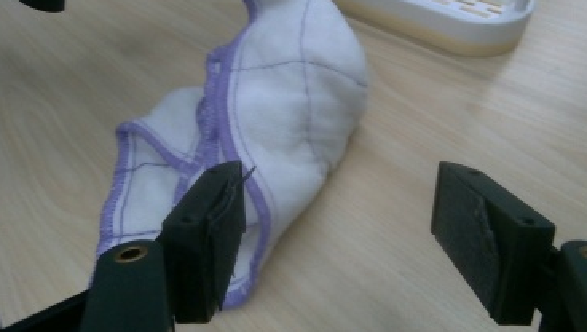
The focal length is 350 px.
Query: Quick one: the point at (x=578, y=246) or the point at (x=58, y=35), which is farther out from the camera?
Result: The point at (x=58, y=35).
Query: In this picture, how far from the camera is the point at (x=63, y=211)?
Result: About 7.8 inches.
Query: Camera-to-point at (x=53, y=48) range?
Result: About 12.1 inches.
